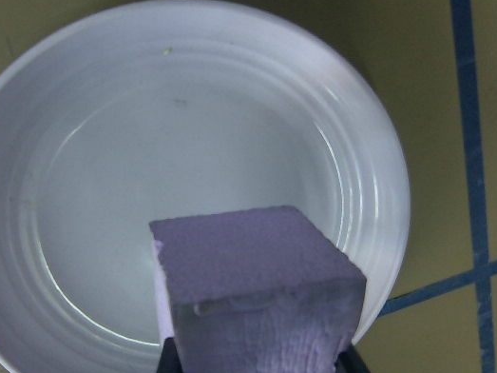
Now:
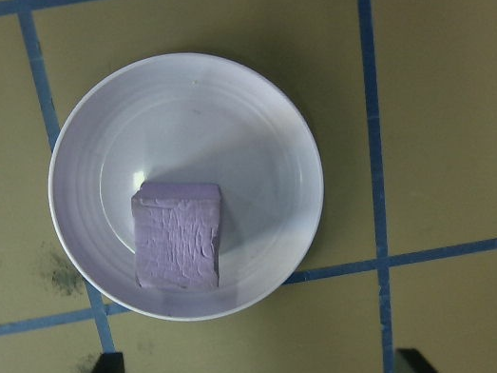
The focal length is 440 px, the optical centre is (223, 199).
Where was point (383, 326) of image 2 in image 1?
[483, 351]
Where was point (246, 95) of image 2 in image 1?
[263, 61]
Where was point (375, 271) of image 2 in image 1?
[473, 285]
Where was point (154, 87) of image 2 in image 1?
[98, 72]
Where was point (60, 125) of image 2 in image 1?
out of view
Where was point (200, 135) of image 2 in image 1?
[193, 139]
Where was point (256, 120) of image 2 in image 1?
[282, 99]
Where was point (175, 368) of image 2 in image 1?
out of view
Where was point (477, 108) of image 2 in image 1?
out of view
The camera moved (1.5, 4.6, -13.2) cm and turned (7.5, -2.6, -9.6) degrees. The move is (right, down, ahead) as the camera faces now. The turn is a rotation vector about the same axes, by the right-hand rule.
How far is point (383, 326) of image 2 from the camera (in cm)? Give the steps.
Match in image 1: (483, 351)
Lens distortion: small
Without the rotation = (483, 351) rotated by (-7.5, 2.6, 9.6) degrees = (492, 472)
Parallax in y = 472 - 326 = 146 px
Pixels from centre = 472 - 199 = 273 px
Depth = (focal length × move down - pixels from centre × move ahead) / parallax = (440 × 4.6 - 273 × (-13.2)) / 146 = (2024 - (-3603.6)) / 146 = 5627.6 / 146 = 38.5 cm
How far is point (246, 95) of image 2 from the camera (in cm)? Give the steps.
Match in image 1: (263, 61)
Lens distortion: small
Without the rotation = (263, 61) rotated by (-7.5, 2.6, 9.6) degrees = (299, 131)
Parallax in x = 299 - 246 = 53 px
Pixels from centre = 299 - 223 = 76 px
Depth = (focal length × move right - pixels from centre × move ahead) / parallax = (440 × 1.5 - 76 × (-13.2)) / 53 = (660 - (-1003.2)) / 53 = 1663.2 / 53 = 31.4 cm
